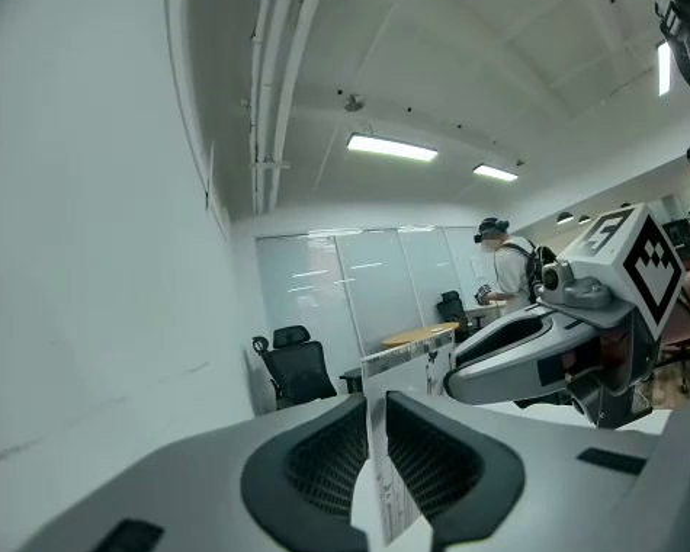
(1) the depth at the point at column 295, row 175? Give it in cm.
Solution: Around 303.1 centimetres.
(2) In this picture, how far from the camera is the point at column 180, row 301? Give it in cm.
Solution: Around 74.2 centimetres.
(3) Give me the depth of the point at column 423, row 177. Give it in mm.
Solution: Around 3926 millimetres.
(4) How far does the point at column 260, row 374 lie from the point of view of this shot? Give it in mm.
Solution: Around 2301 millimetres.
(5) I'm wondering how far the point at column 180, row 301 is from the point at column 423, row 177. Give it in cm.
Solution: Around 432.1 centimetres.
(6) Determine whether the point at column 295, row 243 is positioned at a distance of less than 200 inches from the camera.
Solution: Yes.
